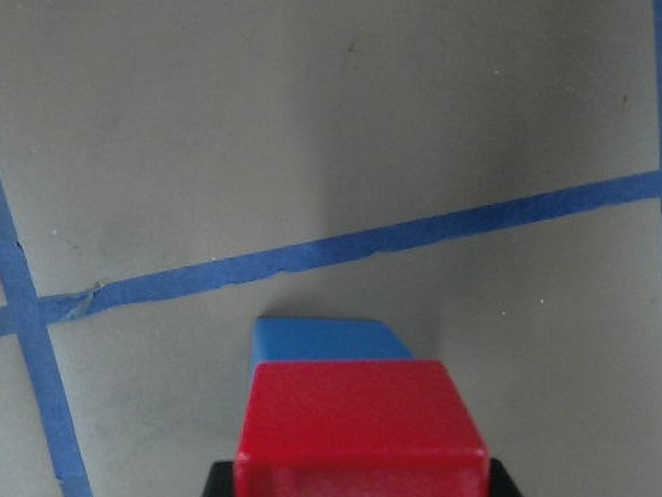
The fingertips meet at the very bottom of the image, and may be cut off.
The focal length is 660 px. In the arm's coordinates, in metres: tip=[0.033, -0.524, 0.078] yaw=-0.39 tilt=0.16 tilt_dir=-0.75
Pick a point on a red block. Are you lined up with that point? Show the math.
Red block: at (361, 469)
Going straight down, the gripper lands at: (353, 494)
Gap right in the picture ≈ -0.004 m
Gap up in the picture ≈ 0.019 m
Picture right, in the arm's axes = (cos(yaw), sin(yaw)) = (cos(-0.39), sin(-0.39)) = (0.925, -0.380)
Picture up, in the arm's axes = (-sin(yaw), cos(yaw)) = (0.380, 0.925)
Move = gap right * picture right + gap up * picture up = -0.004 * (0.925, -0.380) + 0.019 * (0.380, 0.925) = (0.004, 0.019) m
Target = tip + move = (0.033, -0.524) + (0.004, 0.019) = (0.037, -0.505) m
Distance to move = sqrt(0.004^2 + 0.019^2) = 0.019 m
Lined up (within 0.02 m)? 0.019 < 0.02, so yes
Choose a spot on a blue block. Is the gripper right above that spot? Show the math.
Blue block: at (282, 339)
Going straight down, the gripper lands at: (353, 494)
Gap right in the picture ≈ -0.010 m
Gap up in the picture ≈ 0.023 m
Picture right, in the arm's axes = (cos(yaw), sin(yaw)) = (cos(-0.39), sin(-0.39)) = (0.925, -0.380)
Picture up, in the arm's axes = (-sin(yaw), cos(yaw)) = (0.380, 0.925)
Move = gap right * picture right + gap up * picture up = -0.010 * (0.925, -0.380) + 0.023 * (0.380, 0.925) = (-0.001, 0.025) m
Target = tip + move = (0.033, -0.524) + (-0.001, 0.025) = (0.032, -0.499) m
Distance to move = sqrt((-0.001)^2 + 0.025^2) = 0.025 m
Lined up (within 0.02 m)? 0.025 >= 0.02, so no
